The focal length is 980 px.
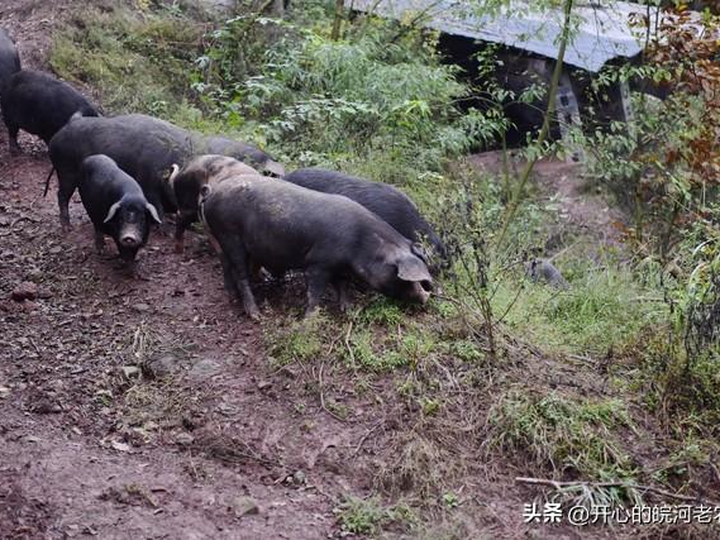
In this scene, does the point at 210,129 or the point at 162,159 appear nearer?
the point at 162,159

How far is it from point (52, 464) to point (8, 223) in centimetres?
375

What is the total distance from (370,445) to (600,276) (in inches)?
123

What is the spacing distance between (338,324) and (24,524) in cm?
243

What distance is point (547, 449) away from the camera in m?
5.35

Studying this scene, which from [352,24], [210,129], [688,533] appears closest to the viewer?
[688,533]

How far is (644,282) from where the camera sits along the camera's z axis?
7713 millimetres

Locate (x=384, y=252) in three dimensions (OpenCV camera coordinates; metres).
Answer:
(0.15, -0.11, 6.35)

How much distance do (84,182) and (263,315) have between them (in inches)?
79.6

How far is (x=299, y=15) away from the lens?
11.9m

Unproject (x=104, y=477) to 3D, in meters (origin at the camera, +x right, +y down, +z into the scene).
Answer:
(-1.32, 1.07, 5.07)

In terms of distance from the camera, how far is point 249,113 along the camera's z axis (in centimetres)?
1022

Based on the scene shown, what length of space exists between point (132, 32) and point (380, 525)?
332 inches

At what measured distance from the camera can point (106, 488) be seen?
497 centimetres

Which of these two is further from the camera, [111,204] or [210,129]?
[210,129]

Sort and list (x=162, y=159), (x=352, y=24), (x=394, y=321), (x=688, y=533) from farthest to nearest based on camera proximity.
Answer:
(x=352, y=24) → (x=162, y=159) → (x=394, y=321) → (x=688, y=533)

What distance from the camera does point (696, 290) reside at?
5870 mm

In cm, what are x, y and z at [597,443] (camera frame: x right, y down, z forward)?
(130, 95, 541)

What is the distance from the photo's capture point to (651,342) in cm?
610

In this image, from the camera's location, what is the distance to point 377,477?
523cm

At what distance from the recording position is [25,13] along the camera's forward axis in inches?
471

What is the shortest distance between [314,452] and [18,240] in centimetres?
379

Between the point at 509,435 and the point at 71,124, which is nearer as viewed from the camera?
the point at 509,435
